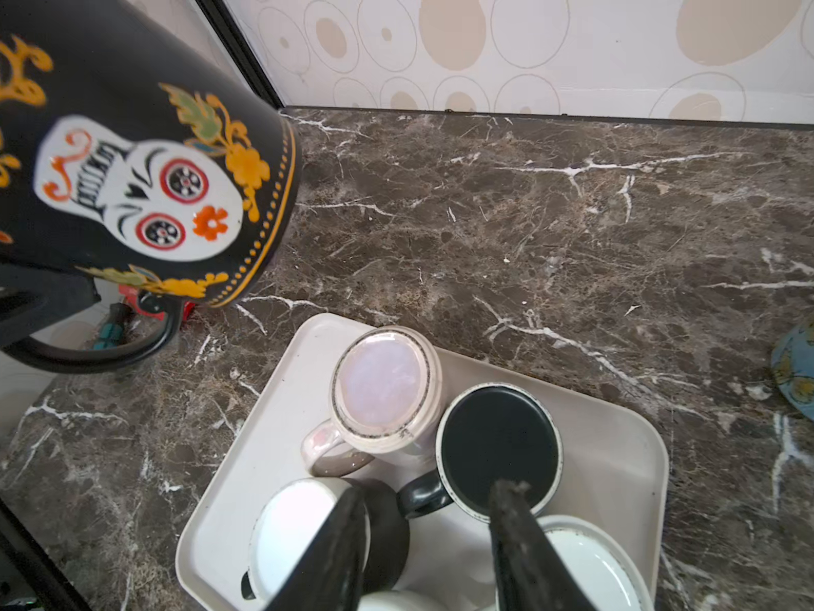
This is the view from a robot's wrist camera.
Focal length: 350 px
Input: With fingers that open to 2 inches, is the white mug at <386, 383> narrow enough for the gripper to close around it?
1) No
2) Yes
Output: 1
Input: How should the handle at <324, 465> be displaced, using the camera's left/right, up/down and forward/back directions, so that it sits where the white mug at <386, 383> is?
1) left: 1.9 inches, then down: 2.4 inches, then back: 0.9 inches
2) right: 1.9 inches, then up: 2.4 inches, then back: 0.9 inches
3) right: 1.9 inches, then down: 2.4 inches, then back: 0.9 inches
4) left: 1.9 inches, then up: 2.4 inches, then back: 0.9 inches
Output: 2
